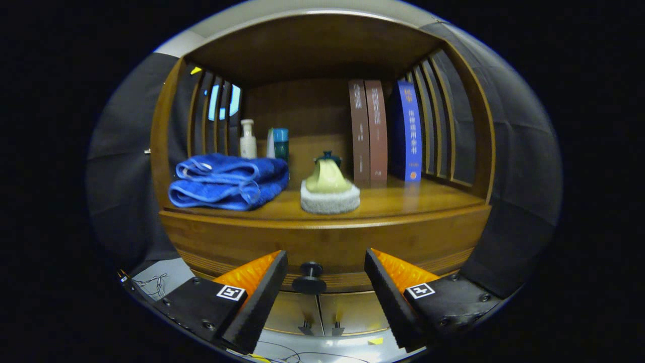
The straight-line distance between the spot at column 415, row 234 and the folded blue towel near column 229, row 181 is 0.241 meters.
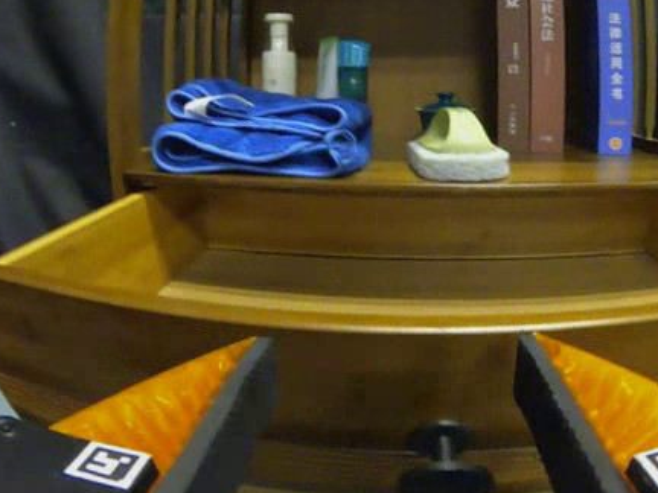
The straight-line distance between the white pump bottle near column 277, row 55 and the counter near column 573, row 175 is 0.387 meters.
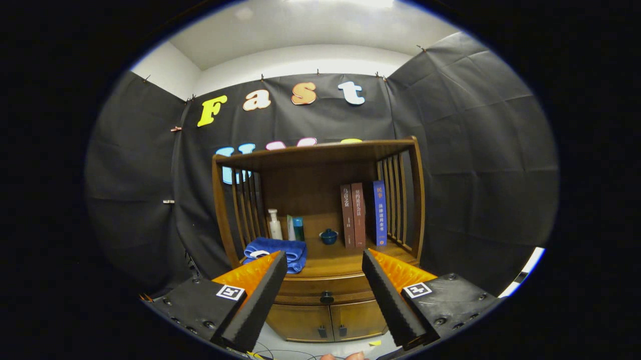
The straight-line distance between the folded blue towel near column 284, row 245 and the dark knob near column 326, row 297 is 0.232 meters.
